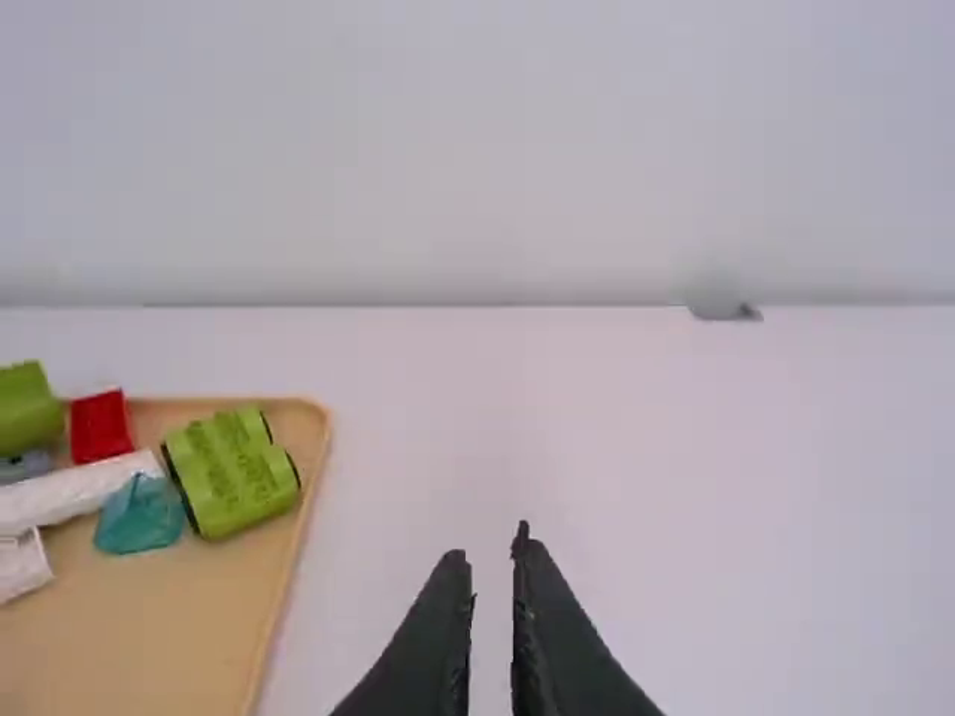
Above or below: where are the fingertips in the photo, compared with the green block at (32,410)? below
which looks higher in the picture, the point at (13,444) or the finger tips the point at (13,444)
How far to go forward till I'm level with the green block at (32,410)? 0.23 m
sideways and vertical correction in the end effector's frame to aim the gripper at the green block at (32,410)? left by 0.28 m; down by 0.11 m
